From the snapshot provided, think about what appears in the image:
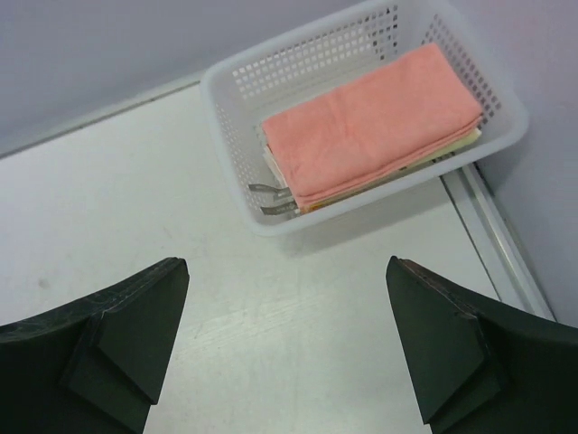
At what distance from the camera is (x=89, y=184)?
579 mm

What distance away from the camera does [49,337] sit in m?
0.065

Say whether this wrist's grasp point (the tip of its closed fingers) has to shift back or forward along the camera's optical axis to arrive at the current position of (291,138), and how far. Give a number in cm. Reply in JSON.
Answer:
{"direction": "forward", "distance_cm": 30.2}

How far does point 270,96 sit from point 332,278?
286 mm

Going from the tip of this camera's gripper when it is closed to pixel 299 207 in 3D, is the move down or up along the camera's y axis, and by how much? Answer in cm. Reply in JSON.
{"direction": "up", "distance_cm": 2.9}

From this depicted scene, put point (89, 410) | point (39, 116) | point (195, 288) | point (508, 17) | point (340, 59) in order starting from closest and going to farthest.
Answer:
point (89, 410) → point (508, 17) → point (195, 288) → point (340, 59) → point (39, 116)

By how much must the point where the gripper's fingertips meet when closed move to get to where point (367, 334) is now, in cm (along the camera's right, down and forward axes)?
(10.3, 13.0, 29.4)

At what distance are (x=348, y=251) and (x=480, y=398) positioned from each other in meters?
0.401

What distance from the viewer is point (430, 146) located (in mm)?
436

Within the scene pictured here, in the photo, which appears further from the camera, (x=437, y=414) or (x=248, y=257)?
(x=248, y=257)

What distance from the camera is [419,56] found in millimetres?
453

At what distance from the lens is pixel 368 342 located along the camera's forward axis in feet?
1.444

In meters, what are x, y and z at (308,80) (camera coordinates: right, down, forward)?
(0.033, -0.207, 0.544)

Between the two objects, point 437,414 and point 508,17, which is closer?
point 437,414

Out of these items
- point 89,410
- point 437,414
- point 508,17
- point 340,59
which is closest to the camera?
point 89,410

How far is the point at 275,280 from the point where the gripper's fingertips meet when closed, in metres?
0.340

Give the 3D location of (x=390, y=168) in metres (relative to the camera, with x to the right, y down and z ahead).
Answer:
(0.127, -0.058, 0.437)

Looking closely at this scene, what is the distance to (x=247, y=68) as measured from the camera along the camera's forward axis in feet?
1.646

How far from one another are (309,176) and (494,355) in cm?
36.9

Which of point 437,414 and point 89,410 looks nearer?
point 89,410

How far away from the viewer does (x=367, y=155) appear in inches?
17.06

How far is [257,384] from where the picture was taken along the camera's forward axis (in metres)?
0.447

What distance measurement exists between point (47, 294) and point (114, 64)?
1.249ft

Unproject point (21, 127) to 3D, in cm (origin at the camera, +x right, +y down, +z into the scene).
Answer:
(-49.5, -16.3, 65.4)

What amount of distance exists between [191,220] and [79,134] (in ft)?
0.920

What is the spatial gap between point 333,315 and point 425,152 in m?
0.235

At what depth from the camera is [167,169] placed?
563mm
